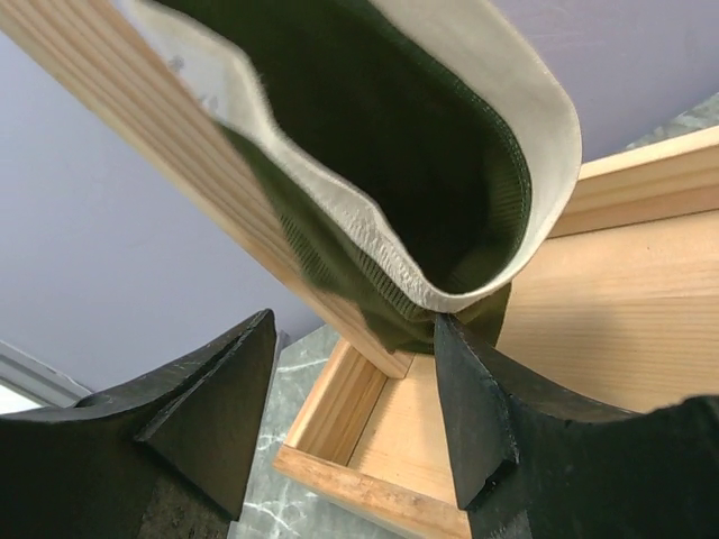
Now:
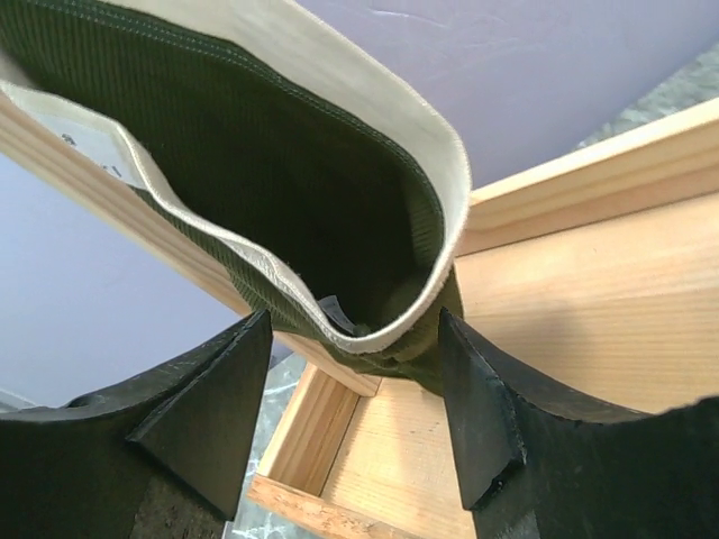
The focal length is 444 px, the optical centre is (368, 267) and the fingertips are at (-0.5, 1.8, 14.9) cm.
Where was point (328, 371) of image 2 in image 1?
[360, 348]
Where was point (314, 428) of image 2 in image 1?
[342, 404]
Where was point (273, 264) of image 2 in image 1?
[376, 215]
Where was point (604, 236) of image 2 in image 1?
[659, 235]
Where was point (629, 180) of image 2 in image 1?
[690, 181]
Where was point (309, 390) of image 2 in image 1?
[340, 366]
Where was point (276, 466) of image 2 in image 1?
[305, 438]
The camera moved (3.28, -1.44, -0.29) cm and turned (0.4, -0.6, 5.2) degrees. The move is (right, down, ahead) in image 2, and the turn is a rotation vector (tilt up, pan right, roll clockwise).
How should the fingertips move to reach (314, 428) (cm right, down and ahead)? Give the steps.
Match in image 1: (342, 404)
Lens distortion: small
Corrected for the turn = (342, 404) rotated by (-0.4, 0.6, -5.2) degrees = (359, 409)
Shift in x = 359 - 314 = 45 px
Pixels from centre = 359 - 368 = -9 px
Depth = (focal length · move right - pixels from centre · move ahead) / shift = (444 · 3.28 - (-9) · (-0.29)) / 45 = (1456.32 - 2.61) / 45 = 1453.71 / 45 = 32.3 cm
Right of the camera = (x - centre x) · depth / focal length = (314 - 368) · 32.3 / 444 = -3.9 cm
Down from the camera = (y - centre y) · depth / focal length = (428 - 267) · 32.3 / 444 = 11.7 cm
Offset = (right, down, depth) - fingertips = (-3.9, 11.7, 32.3) - (-0.5, 1.8, 14.9) = (-3.4, 9.9, 17.4) cm
Between the fingers? no
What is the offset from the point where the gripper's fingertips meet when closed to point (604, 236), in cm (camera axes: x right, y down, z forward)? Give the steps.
Match in image 1: (659, 235)
Lens distortion: small
Corrected for the turn = (659, 235) rotated by (-0.4, 0.6, -5.2) degrees = (661, 211)
Shift in x = 661 - 604 = 57 px
Pixels from centre = 661 - 368 = 293 px
Depth = (focal length · move right - pixels from centre · move ahead) / shift = (444 · 3.28 - 293 · (-0.29)) / 57 = (1456.32 - (-84.97)) / 57 = 1541.29 / 57 = 27.0 cm
Right of the camera ≈ 14.6 cm
Down from the camera ≈ -1.9 cm
Offset = (right, down, depth) - fingertips = (14.6, -1.9, 27.0) - (-0.5, 1.8, 14.9) = (15.1, -3.7, 12.1) cm
Between the fingers? no
